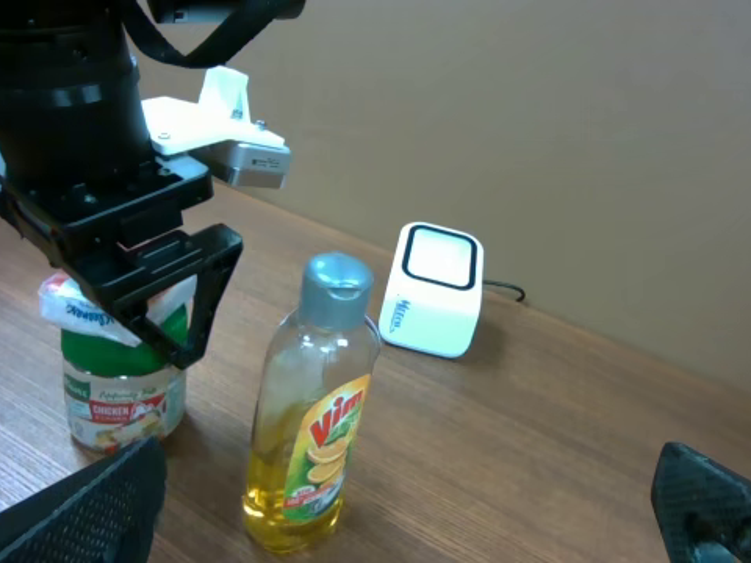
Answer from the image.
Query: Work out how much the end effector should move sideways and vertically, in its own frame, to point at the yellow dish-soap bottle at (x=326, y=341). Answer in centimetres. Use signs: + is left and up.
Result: (+3.8, -4.8)
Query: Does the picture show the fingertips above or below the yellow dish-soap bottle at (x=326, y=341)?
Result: below
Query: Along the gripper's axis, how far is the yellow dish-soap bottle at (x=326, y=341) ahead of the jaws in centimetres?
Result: 12.2
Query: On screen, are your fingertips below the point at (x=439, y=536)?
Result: no
